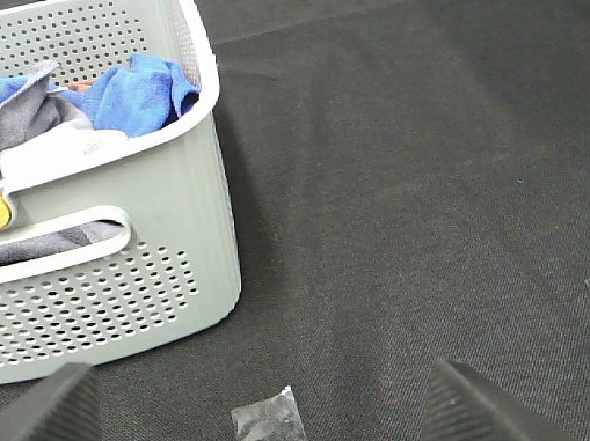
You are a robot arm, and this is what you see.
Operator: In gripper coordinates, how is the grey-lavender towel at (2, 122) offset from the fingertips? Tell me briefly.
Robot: The fingertips need to go 7.4in left, 0.4in up and 13.3in forward.
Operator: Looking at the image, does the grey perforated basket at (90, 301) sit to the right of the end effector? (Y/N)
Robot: N
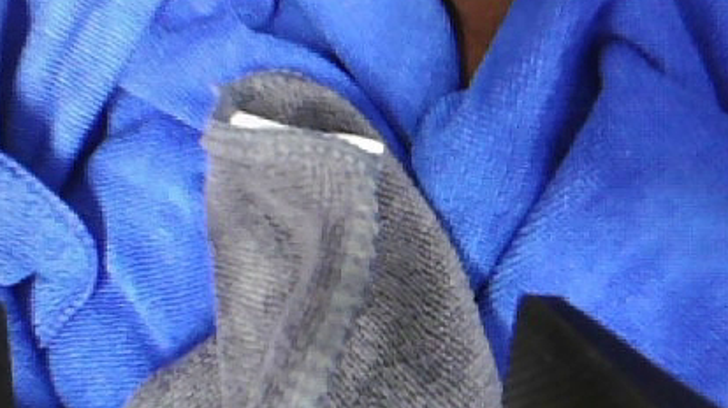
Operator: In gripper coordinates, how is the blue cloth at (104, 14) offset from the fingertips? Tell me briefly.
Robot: The fingertips need to go 1.4in left, 1.0in up and 3.9in forward.
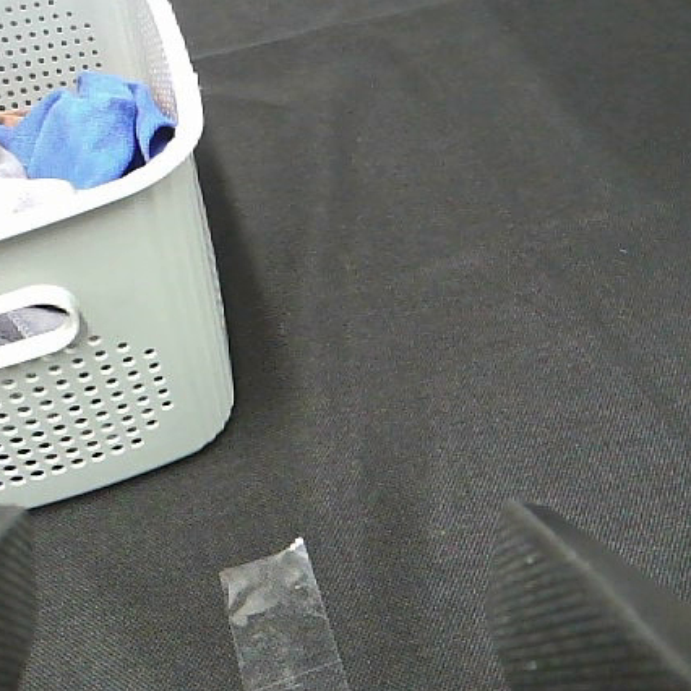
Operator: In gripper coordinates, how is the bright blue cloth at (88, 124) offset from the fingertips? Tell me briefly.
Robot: The fingertips need to go 4.0in left, 1.0in up and 16.5in forward.
